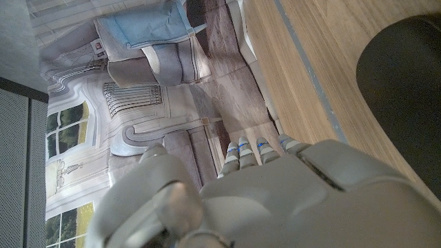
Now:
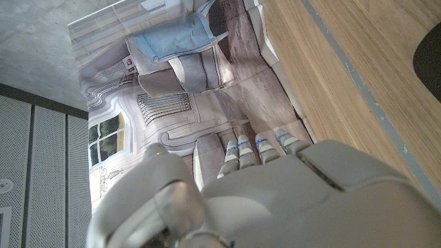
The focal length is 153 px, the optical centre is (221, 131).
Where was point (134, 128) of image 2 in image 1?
[98, 119]
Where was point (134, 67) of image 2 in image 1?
[103, 52]
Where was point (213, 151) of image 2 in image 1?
[181, 149]
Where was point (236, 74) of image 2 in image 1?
[213, 69]
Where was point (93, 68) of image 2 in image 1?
[56, 49]
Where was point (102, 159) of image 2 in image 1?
[60, 151]
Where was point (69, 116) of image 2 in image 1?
[34, 100]
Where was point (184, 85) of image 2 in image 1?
[158, 76]
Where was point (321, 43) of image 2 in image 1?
[289, 45]
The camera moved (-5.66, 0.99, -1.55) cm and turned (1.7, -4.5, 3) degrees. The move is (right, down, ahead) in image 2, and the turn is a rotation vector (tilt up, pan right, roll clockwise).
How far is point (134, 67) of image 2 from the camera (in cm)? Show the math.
Match in image 1: (103, 52)
Lens distortion: small, but non-square pixels can throw off triangulation
Depth ≈ 71.2 cm
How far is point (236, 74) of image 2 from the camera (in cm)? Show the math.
Match in image 1: (213, 69)
Lens distortion: small, but non-square pixels can throw off triangulation
Depth ≈ 62.5 cm
